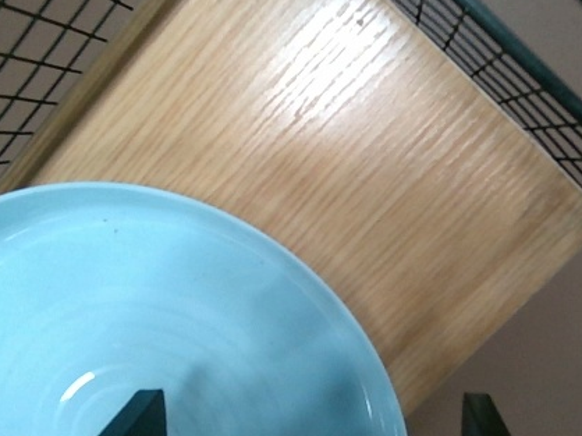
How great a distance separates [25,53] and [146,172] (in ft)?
0.76

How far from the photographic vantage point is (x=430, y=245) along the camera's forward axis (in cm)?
16.8

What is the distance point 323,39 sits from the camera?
166mm

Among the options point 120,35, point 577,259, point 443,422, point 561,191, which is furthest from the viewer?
point 443,422

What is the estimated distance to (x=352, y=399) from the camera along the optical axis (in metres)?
0.17

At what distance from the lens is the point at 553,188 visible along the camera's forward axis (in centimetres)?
15.8

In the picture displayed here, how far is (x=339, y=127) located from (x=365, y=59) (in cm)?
2.2

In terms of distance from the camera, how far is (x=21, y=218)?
18.0cm

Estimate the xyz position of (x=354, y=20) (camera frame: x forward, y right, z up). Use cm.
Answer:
(16.3, 2.0, 6.1)

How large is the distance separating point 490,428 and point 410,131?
88 mm

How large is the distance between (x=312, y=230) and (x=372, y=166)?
1.11 inches

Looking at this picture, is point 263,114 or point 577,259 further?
point 577,259

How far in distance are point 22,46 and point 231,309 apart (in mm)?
270

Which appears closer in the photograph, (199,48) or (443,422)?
(199,48)

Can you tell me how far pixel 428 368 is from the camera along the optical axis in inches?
6.82

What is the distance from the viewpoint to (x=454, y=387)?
33.8 cm

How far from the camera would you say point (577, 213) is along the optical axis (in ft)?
0.52

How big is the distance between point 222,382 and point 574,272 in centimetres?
23.8

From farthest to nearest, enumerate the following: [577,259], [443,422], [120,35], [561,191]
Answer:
[443,422] → [577,259] → [120,35] → [561,191]

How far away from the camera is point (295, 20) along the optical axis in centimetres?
16.7

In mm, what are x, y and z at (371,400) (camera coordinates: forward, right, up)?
(170, 26, -58)

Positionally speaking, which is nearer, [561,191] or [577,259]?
[561,191]

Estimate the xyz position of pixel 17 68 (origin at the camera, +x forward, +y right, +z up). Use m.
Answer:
(0.360, -0.172, 0.094)
